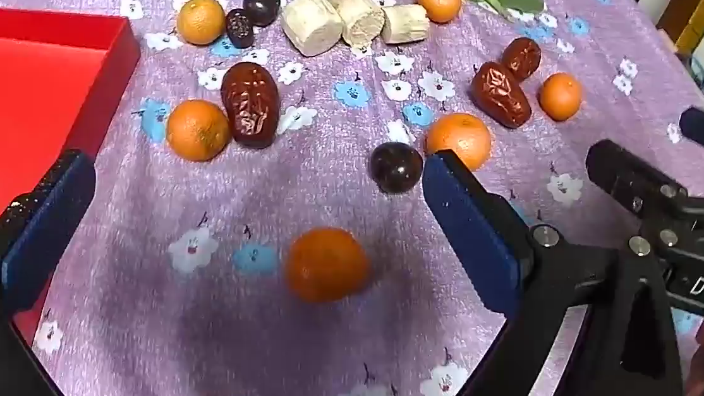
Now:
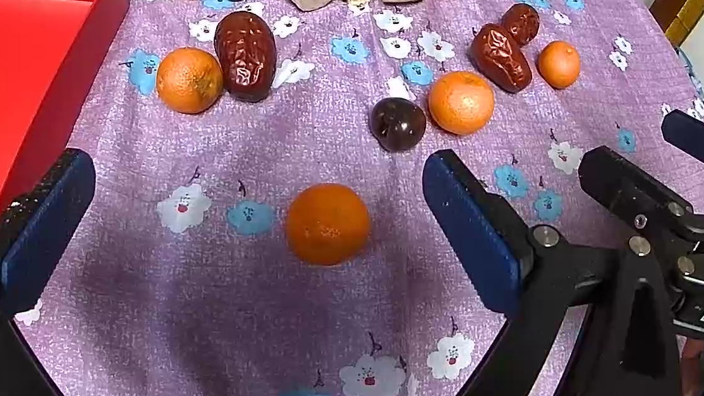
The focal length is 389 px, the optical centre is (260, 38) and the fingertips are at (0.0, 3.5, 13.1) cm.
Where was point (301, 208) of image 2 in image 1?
[301, 250]
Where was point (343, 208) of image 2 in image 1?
[342, 250]
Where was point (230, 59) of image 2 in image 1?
[235, 110]
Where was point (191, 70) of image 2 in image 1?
[198, 122]
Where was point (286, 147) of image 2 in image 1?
[289, 191]
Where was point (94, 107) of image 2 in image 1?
[108, 154]
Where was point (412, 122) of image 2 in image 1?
[409, 166]
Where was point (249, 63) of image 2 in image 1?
[253, 114]
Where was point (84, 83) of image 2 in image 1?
[99, 130]
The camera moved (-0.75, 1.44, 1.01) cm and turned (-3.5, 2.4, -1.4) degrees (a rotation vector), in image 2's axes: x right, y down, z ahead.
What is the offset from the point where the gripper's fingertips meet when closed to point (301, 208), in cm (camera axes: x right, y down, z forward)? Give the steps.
Same point in image 1: (301, 250)
Lens distortion: noticeable, but triangulation still works here
Corrected for the turn = (301, 250) rotated by (3.5, -2.4, 1.4) degrees = (279, 220)
Shift in x = 279 - 301 = -22 px
Pixels from centre = 279 - 260 = 19 px
Depth = (focal length × move right - pixels from centre × move ahead) / shift = (389 × (-0.75) - 19 × 1.01) / (-22) = (-291.75 - 19.19) / (-22) = -310.94 / (-22) = 14.1 cm
Right of the camera ≈ 1.6 cm
Down from the camera ≈ 6.7 cm
From the fingertips = (right, down, depth) - fingertips = (1.6, 6.7, 14.1) - (0.0, 3.5, 13.1) = (1.6, 3.2, 1.0) cm
Would closing now pinch that exact spot? no
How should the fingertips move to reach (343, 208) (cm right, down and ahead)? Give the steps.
Same point in image 1: (342, 250)
Lens distortion: too large to triangulate
Depth ≈ 13.8 cm
Right of the camera ≈ 3.2 cm
Down from the camera ≈ 6.6 cm
From the fingertips = (right, down, depth) - fingertips = (3.2, 6.6, 13.8) - (0.0, 3.5, 13.1) = (3.2, 3.1, 0.7) cm
Would closing now pinch that exact spot? no
